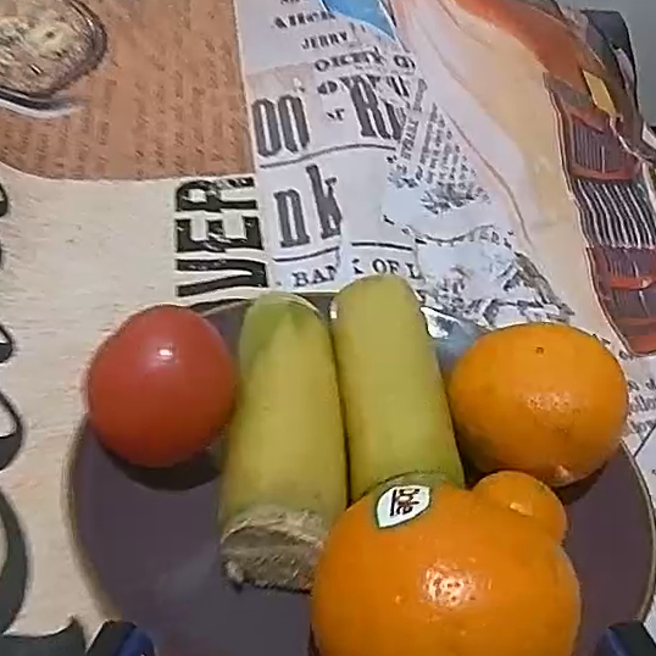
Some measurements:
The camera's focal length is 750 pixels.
Input: How wide is the tomato seen at 160,384 from the gripper's point of view, in inches? Just the number.
Output: 1.8
Input: What's the distance from my viewpoint to the tomato seen at 160,384, in inches? Just the number.
Output: 8.3
Input: Tell me which of the sticker seen at 396,506 and the dark plate seen at 182,605 is more distant from the lens.
Output: dark plate
